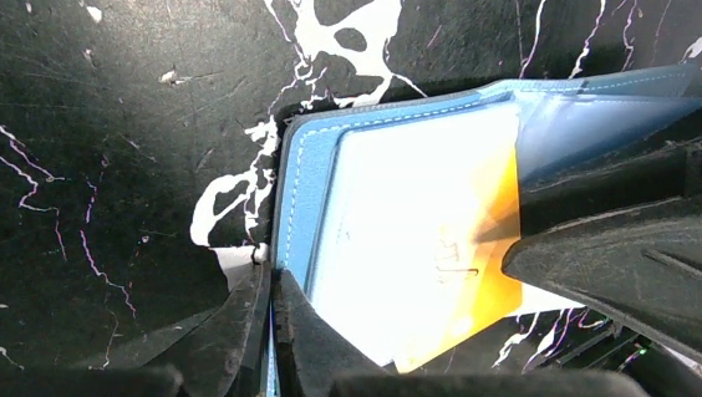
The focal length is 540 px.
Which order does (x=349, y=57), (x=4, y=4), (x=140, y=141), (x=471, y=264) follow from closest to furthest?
(x=4, y=4) → (x=140, y=141) → (x=349, y=57) → (x=471, y=264)

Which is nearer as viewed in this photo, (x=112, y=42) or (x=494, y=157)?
(x=112, y=42)

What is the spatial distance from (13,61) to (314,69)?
61 millimetres

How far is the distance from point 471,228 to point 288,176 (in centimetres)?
6.9

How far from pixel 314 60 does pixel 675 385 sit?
384 millimetres

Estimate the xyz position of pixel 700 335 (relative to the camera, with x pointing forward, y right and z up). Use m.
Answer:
(0.170, 0.101, -0.040)

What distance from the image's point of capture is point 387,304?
0.557 feet

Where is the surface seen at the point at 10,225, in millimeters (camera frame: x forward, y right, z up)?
(97, -66, -5)

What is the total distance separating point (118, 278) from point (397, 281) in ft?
0.273

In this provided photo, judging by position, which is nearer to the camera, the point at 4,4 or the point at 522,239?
the point at 4,4

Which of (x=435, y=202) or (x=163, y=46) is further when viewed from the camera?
(x=435, y=202)

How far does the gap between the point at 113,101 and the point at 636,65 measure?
18.2 centimetres

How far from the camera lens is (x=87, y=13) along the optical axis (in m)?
0.086

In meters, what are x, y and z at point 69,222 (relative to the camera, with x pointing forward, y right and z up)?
(0.104, -0.058, -0.005)

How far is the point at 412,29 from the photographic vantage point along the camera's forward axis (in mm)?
132

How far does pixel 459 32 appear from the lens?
0.142m

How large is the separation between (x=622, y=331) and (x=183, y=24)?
392 millimetres

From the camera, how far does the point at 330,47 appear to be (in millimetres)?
120

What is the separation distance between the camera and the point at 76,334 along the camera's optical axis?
12.0 centimetres

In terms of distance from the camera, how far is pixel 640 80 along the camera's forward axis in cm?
20.1

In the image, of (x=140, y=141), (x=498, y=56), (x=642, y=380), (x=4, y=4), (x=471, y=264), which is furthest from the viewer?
(x=642, y=380)

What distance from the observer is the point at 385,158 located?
14.0 cm

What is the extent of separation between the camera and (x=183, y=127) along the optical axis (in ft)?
0.357
